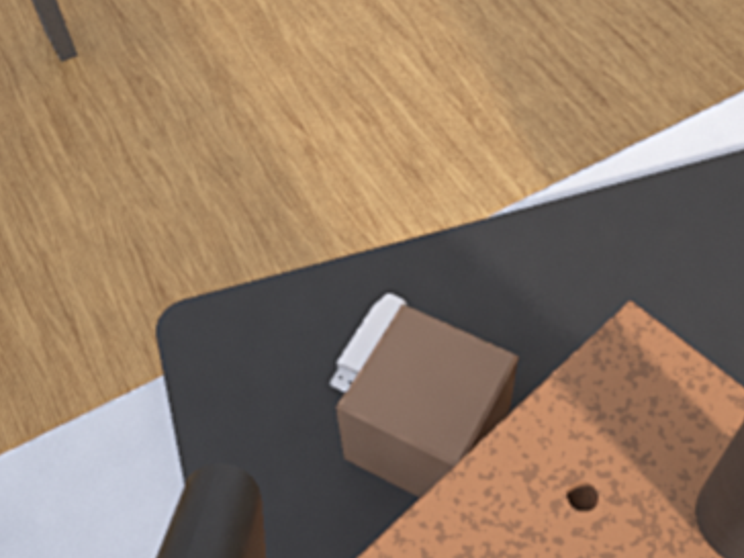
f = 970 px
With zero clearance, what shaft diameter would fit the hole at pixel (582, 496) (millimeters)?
7mm
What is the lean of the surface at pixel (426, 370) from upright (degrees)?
90 deg
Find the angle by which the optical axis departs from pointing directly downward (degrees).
33 deg
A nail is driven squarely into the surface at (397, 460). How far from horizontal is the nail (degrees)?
0 deg
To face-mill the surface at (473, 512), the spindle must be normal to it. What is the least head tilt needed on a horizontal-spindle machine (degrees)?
90 deg
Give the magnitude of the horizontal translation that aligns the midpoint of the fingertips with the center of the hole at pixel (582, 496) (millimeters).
51mm
